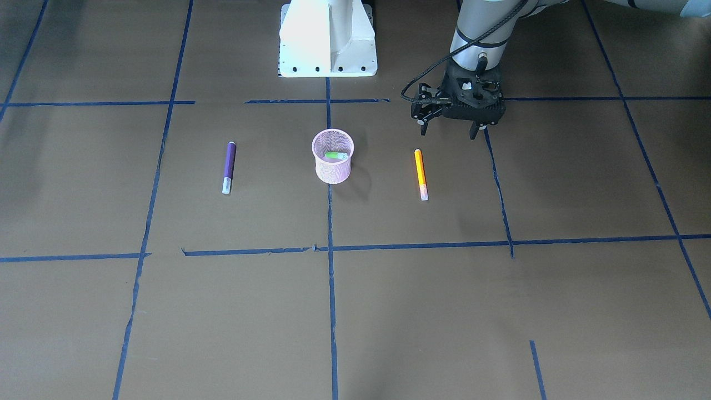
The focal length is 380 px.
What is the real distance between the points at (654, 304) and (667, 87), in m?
0.64
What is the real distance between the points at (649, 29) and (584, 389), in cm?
108.3
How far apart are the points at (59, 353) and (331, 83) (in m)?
0.83
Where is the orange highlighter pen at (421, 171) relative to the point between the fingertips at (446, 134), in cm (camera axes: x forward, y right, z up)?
19.4, -1.5, -5.4
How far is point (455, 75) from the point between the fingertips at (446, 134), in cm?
17.5
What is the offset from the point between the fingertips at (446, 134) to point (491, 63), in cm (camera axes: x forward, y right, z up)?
-17.8, 2.2, 6.9
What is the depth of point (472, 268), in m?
0.83
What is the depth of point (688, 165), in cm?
96.8
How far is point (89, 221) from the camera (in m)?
0.84
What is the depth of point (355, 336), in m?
0.76
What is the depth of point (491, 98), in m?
0.54
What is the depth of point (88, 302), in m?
0.77
